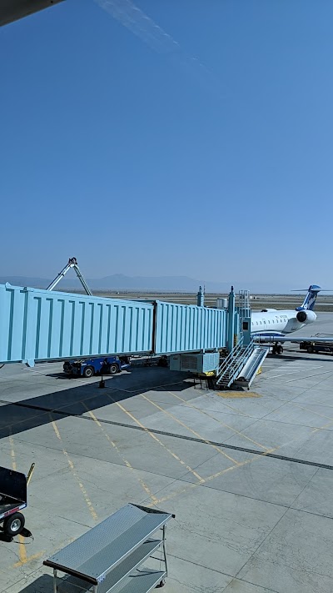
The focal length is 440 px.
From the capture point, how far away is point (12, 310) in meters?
13.7

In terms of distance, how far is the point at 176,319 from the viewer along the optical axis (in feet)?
77.8

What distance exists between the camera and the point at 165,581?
8672mm

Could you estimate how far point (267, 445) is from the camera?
1691cm

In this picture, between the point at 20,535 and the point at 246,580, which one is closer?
the point at 246,580

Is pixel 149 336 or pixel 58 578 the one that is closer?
pixel 58 578

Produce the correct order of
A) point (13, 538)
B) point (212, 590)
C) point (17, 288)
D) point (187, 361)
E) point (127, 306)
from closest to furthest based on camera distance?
point (212, 590)
point (13, 538)
point (17, 288)
point (127, 306)
point (187, 361)

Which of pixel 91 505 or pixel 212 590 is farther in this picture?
pixel 91 505

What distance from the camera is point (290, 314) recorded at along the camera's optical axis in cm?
4934

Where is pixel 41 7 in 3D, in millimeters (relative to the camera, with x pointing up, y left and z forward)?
(2787, 1209, 4270)

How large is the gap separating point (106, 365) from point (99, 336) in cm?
1461

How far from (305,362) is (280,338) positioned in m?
4.91

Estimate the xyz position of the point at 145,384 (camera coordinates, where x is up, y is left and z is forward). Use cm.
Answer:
(-573, 139, 2902)

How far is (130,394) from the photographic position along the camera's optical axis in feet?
83.8

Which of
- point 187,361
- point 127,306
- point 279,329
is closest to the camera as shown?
point 127,306

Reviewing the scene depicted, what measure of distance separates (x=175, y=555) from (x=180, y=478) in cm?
412

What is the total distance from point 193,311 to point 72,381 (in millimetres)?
9978

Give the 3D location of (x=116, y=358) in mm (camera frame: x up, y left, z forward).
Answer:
(-4586, 3687, 32938)

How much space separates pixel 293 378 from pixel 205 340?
8677 mm

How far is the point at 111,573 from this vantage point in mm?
7898

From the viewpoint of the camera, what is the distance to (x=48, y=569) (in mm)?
9070

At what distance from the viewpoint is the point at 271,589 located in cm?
851

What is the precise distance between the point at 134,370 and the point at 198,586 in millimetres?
26211
